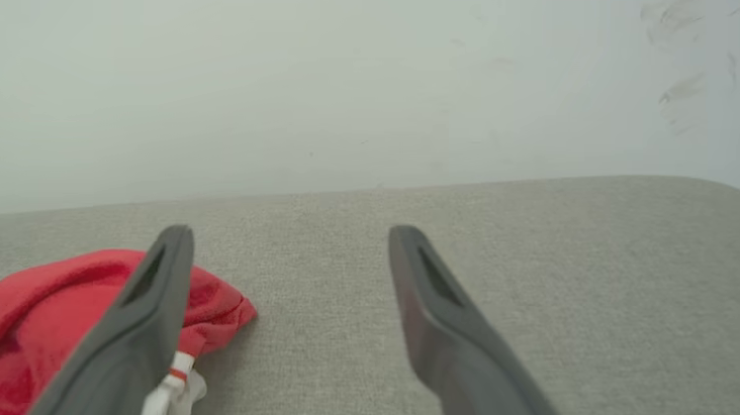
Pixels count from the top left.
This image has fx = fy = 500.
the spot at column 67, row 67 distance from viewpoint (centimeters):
58.0
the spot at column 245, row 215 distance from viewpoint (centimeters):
43.9
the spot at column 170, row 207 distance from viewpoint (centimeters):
46.6
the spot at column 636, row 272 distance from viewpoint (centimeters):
35.9
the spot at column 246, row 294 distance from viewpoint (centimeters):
33.3
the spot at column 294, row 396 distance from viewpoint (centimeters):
26.0
